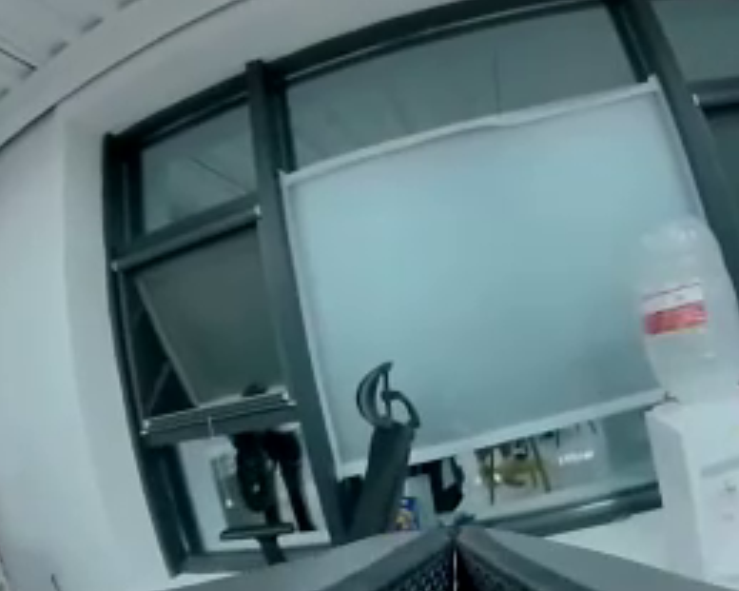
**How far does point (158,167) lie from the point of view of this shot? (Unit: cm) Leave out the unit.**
219.9

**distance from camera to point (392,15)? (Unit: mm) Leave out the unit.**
1713

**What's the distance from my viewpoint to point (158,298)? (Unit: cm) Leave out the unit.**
206.8

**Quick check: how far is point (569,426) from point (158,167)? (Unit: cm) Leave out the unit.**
229.5

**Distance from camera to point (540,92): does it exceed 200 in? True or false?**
False

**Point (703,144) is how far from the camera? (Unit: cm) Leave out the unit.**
125.0

